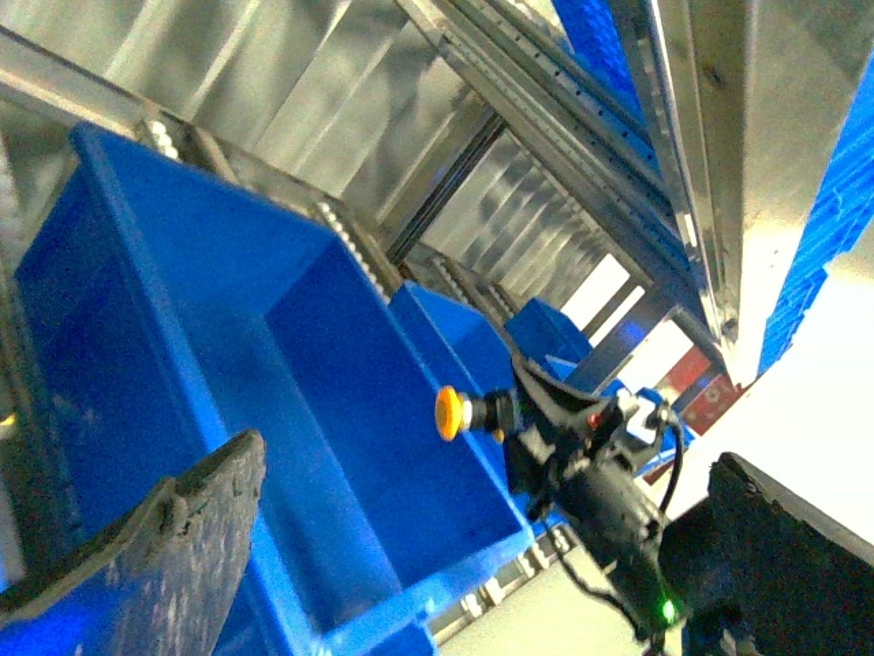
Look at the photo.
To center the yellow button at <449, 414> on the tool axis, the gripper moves 0.1 centimetres to the right and 17.6 centimetres down.
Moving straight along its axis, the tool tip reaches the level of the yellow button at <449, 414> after 23.4 centimetres.
